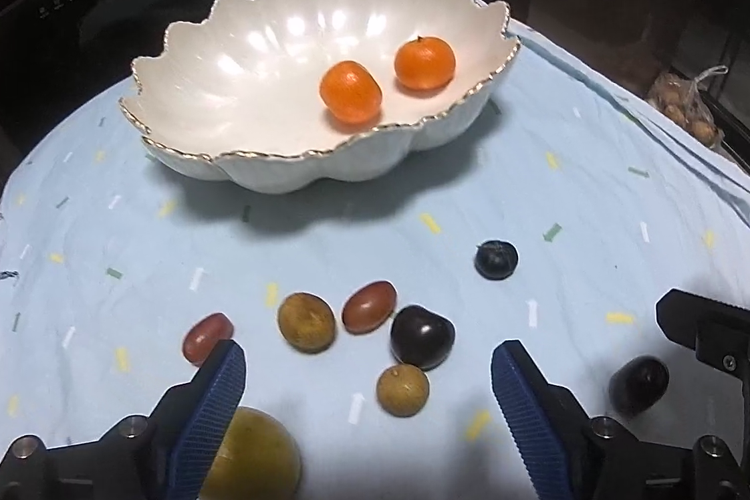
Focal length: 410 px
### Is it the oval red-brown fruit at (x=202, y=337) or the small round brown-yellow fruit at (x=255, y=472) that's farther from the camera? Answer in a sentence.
Depth comparison of the oval red-brown fruit at (x=202, y=337) and the small round brown-yellow fruit at (x=255, y=472): the farther is the oval red-brown fruit.

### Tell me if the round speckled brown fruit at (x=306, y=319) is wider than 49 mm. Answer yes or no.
no

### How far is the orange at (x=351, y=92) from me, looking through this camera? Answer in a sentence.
From the lens, the orange at (x=351, y=92) is about 252 mm away.

